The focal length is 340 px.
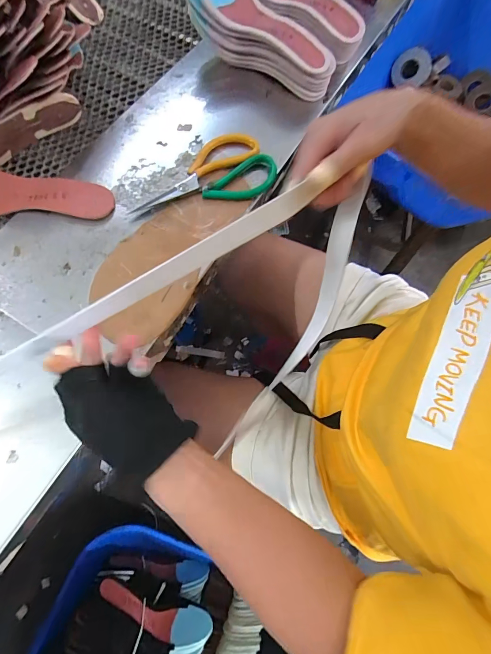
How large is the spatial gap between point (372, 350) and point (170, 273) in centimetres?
23.1

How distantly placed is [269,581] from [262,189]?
39.3cm

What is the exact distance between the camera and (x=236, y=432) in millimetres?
466

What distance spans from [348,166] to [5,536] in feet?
1.427

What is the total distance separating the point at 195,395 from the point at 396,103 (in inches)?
17.55

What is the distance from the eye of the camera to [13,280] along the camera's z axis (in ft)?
1.219

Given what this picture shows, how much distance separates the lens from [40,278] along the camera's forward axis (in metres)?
0.375

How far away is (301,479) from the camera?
448 mm

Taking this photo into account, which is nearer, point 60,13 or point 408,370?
point 408,370

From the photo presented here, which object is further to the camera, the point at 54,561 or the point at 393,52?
the point at 54,561

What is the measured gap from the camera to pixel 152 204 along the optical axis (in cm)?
40.5

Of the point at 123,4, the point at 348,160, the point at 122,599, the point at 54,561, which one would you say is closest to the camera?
the point at 348,160

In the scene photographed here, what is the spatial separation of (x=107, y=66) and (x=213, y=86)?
0.173m

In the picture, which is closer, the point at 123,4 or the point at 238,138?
the point at 238,138

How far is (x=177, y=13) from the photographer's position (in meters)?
0.556

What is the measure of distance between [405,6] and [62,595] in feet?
4.125

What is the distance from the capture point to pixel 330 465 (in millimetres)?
404

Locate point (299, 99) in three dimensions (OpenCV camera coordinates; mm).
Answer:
(80, -337, 484)

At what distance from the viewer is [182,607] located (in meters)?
0.697

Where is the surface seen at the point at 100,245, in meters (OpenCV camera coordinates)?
(-0.172, -0.097, 0.390)

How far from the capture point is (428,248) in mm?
1197

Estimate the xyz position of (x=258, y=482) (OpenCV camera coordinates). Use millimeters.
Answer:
(16, 200, 452)

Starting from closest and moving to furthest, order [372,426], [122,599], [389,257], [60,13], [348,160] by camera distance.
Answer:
[348,160], [372,426], [60,13], [122,599], [389,257]
